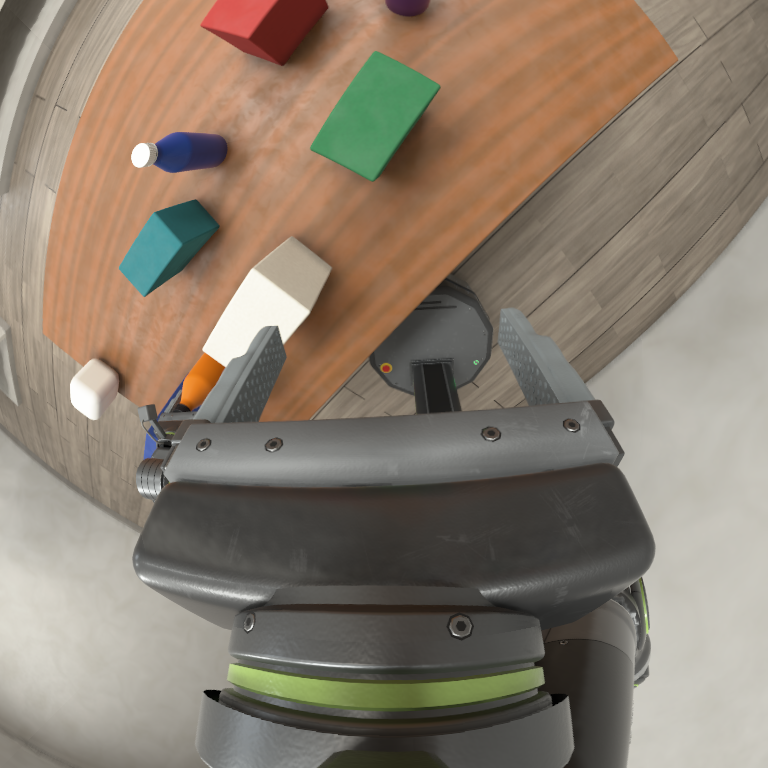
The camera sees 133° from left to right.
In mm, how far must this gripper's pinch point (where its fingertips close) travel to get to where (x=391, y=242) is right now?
452

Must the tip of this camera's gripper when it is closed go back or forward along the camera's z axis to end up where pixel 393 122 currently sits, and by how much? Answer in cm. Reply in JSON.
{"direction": "forward", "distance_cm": 13.0}

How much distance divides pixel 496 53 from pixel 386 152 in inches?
13.20

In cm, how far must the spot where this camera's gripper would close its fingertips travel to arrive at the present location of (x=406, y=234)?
45.1

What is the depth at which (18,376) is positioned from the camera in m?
1.732

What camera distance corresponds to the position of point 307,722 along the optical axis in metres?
0.024

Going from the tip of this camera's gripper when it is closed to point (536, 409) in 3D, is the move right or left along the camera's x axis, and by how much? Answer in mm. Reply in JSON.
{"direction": "right", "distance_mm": 35}

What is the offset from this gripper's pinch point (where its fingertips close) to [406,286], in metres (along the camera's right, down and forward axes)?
(0.040, -0.159, 0.442)

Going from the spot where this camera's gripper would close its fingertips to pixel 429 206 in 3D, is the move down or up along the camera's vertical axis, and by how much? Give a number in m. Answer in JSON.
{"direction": "up", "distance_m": 0.281}

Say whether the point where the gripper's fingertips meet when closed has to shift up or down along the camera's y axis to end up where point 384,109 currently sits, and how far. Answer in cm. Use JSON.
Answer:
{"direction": "up", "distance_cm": 28.4}

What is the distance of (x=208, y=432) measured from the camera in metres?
0.079

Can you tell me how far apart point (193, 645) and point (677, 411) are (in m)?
5.177

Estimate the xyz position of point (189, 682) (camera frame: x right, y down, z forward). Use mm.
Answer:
(-2365, 3630, 2310)

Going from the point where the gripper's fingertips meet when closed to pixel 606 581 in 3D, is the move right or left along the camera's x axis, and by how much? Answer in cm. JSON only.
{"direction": "right", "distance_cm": 3.7}

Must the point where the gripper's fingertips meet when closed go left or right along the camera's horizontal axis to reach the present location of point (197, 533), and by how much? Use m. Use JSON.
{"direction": "left", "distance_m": 0.040}

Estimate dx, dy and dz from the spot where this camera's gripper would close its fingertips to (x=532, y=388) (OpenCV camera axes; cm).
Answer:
(5.4, 2.8, -4.5)

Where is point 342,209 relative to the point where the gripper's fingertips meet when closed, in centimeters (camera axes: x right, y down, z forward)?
(-7.5, -27.7, 35.3)

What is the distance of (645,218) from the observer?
1.095 metres

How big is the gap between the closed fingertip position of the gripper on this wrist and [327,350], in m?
0.547

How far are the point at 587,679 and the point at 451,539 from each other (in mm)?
96
